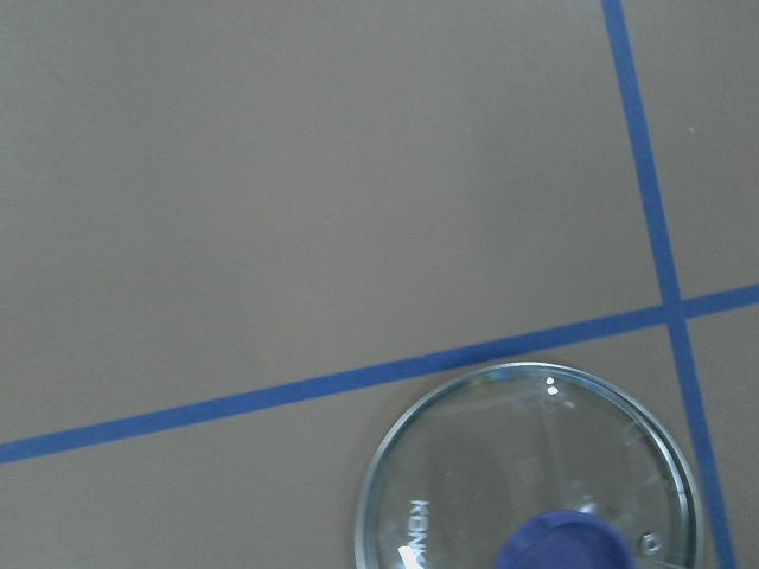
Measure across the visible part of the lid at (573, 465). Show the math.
Real size ≈ 16.3 cm
Edge pixels: (371, 465), (686, 465)
Apparent size = 686 − 371 = 315 px
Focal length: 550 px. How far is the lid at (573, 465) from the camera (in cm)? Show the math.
Depth = focal length × real size / apparent size = 550 × 16.3 / 315 = 28.5 cm
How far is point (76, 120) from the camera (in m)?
0.272
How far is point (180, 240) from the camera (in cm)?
27.5
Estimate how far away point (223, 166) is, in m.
0.275
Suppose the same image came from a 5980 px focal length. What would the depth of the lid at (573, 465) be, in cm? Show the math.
Depth = focal length × real size / apparent size = 5980 × 16.3 / 315 = 309.4 cm
